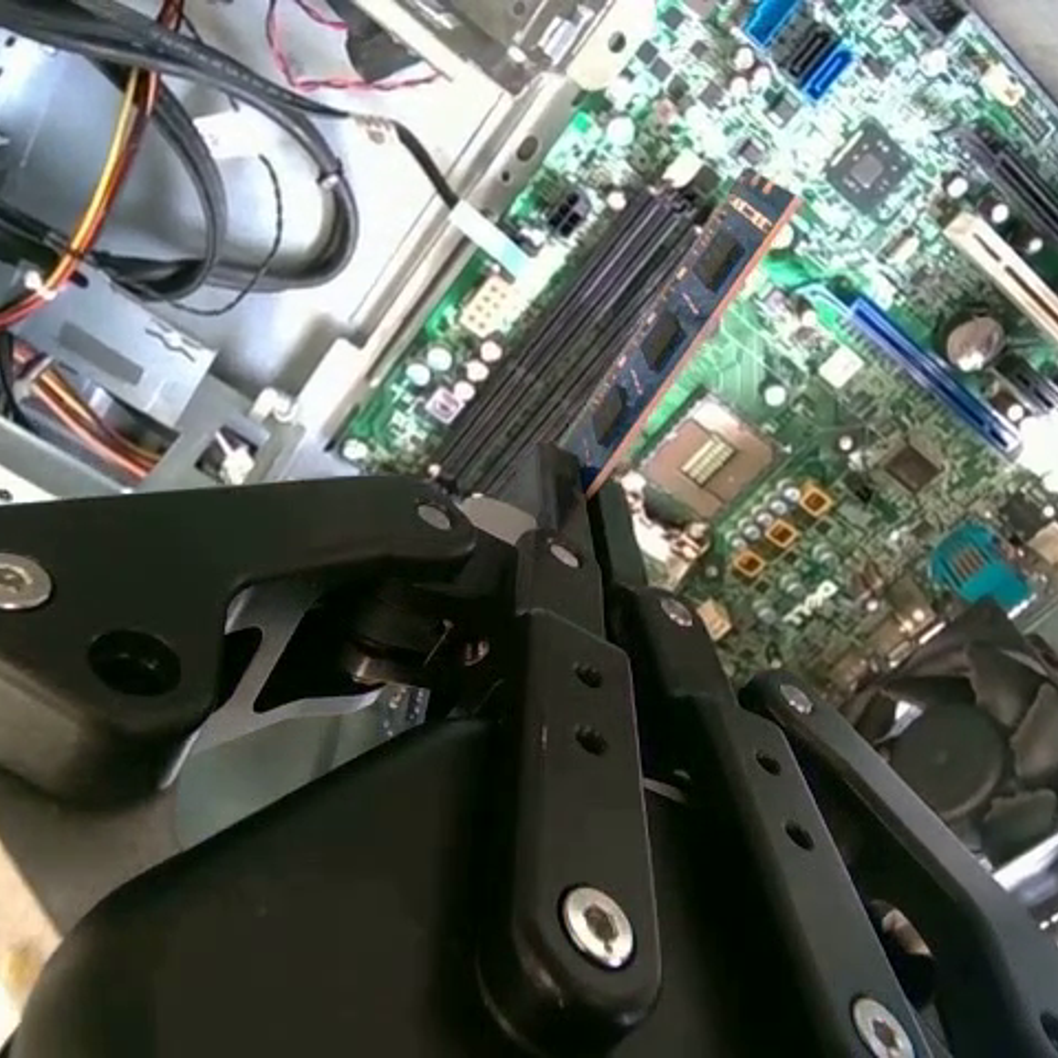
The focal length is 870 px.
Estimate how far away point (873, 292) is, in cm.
30.6
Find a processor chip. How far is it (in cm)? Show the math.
Location: (869, 166)
Endpoints: (847, 146), (892, 191)
Size in the image = sqrt((892 - 847)^2 + (191 - 146)^2) = 64 px
Real size: about 2.2 cm
Distance from the camera = focal length * real size / size in the image = 870 * 2.2 / 64 = 29.9 cm
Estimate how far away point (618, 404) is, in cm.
15.6
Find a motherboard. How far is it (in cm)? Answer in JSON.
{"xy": [834, 298], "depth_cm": 30.7}
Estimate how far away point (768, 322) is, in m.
0.31
